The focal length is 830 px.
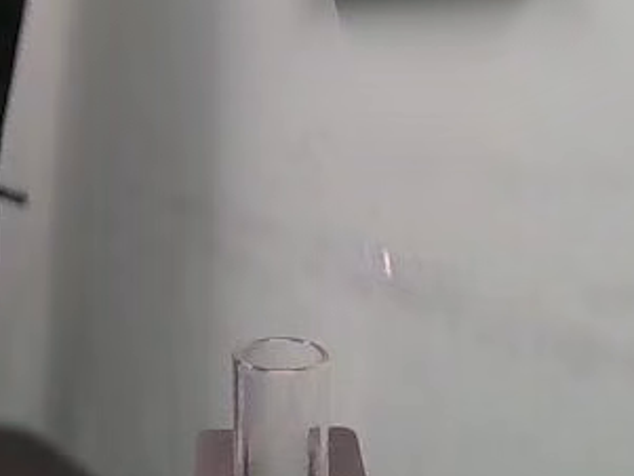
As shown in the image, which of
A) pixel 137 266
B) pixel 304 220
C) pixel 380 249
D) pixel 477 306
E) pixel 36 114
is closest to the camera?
pixel 477 306

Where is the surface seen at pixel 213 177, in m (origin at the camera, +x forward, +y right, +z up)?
(1.032, -0.130, 0.076)

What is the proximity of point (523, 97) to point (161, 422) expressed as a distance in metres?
0.675

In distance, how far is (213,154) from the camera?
1.030 m

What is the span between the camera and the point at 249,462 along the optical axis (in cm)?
15.2

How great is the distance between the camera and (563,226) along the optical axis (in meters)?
0.721

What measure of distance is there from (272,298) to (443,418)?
250 millimetres

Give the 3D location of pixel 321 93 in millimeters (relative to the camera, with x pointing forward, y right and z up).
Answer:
(899, 4, 158)

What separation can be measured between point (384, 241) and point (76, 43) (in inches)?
26.16

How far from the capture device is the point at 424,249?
32.21 inches

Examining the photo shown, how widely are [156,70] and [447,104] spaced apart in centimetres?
47.2

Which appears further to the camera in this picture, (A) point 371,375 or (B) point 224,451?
(A) point 371,375

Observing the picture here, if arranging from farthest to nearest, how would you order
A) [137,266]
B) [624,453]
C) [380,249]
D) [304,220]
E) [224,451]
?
1. [137,266]
2. [304,220]
3. [380,249]
4. [624,453]
5. [224,451]

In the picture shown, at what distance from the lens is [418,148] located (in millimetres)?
817

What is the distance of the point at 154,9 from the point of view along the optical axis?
1099mm

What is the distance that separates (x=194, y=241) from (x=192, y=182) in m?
0.076

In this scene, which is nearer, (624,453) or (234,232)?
(624,453)

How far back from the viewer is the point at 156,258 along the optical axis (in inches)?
44.25

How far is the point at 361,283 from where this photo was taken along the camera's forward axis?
2.872 feet

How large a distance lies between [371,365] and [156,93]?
1.584ft

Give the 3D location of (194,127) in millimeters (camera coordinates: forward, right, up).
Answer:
(1054, -158, 143)

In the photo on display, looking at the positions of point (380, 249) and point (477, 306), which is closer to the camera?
point (477, 306)

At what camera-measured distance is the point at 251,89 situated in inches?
38.32
